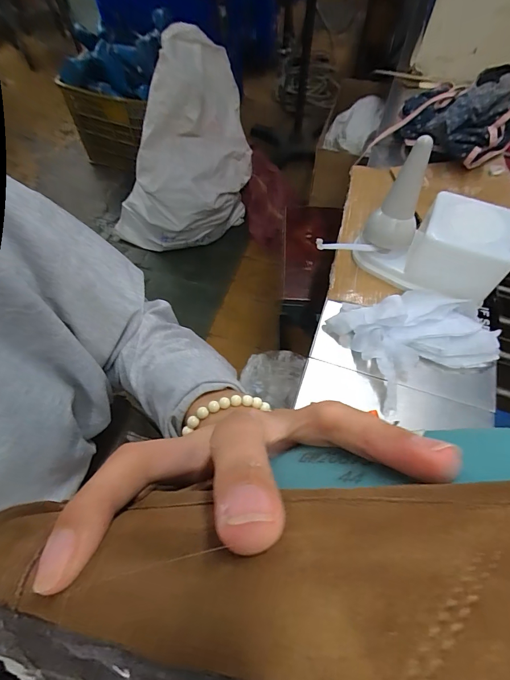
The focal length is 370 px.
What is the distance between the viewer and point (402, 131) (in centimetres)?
68.6

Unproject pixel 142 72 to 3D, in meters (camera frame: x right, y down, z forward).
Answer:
(-0.435, -1.033, 1.413)

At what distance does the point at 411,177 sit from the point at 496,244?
0.13 metres

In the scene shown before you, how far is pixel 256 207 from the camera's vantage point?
5.319 feet

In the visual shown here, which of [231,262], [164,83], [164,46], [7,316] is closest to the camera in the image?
[7,316]

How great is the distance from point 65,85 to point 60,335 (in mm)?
1744

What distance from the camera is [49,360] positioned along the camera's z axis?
0.892ft

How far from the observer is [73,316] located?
263 millimetres

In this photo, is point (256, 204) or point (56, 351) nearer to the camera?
point (56, 351)

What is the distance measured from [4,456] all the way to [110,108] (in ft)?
5.49

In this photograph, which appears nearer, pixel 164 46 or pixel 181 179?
pixel 164 46

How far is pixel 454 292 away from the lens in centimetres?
49.1

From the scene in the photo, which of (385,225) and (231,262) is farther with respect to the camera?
(231,262)

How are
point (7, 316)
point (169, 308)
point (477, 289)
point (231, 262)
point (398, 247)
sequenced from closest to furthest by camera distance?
1. point (7, 316)
2. point (169, 308)
3. point (477, 289)
4. point (398, 247)
5. point (231, 262)

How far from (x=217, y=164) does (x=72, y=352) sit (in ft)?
4.21

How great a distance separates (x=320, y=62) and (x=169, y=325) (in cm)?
254.9

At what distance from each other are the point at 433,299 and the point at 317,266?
0.38 meters

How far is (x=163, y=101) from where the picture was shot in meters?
1.28

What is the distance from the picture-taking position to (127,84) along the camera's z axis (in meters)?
1.47

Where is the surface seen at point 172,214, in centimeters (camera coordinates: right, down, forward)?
(-31.7, -48.3, 140.7)

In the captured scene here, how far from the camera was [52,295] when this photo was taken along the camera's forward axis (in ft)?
0.81

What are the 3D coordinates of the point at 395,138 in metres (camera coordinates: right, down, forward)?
(0.273, -0.391, 0.708)

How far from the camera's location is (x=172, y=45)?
3.684ft
